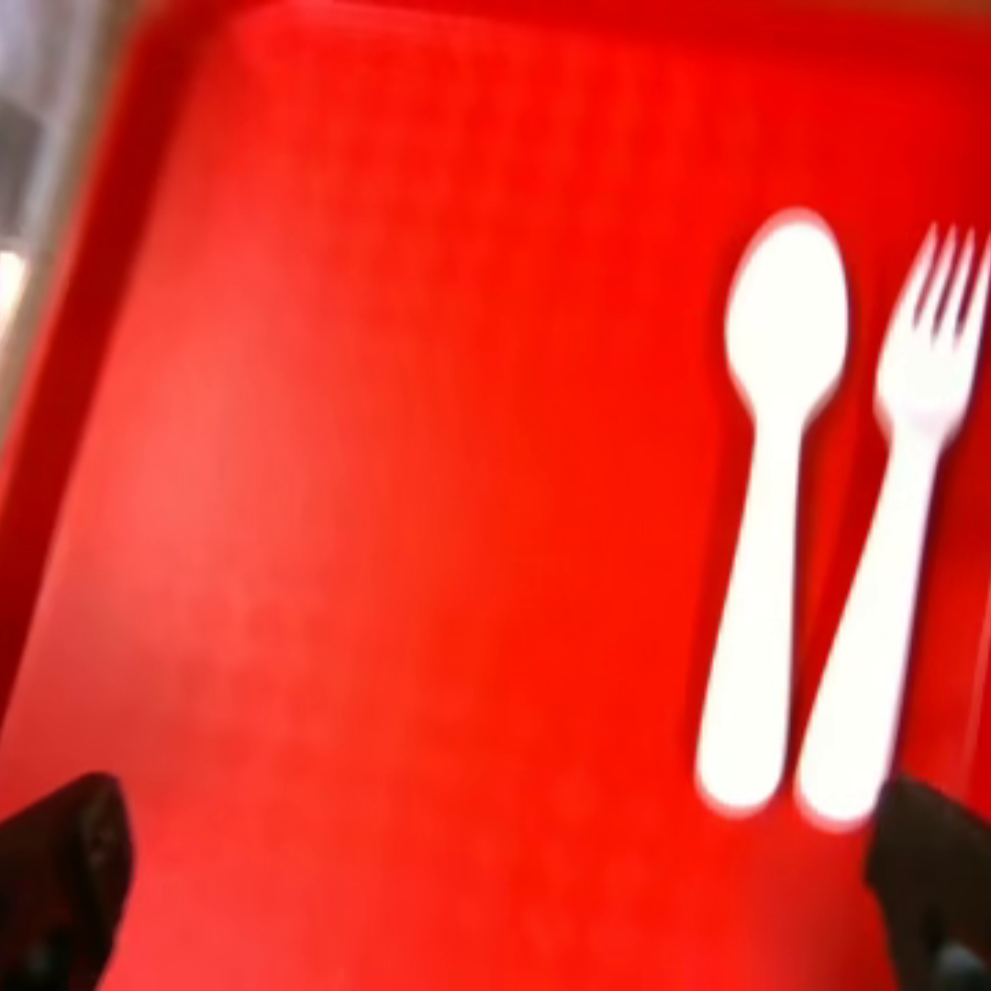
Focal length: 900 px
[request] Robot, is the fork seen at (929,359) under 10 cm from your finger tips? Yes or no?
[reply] no
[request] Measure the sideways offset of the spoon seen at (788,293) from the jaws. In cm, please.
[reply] right: 8.0 cm
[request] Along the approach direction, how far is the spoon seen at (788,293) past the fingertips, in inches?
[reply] 7.1 in
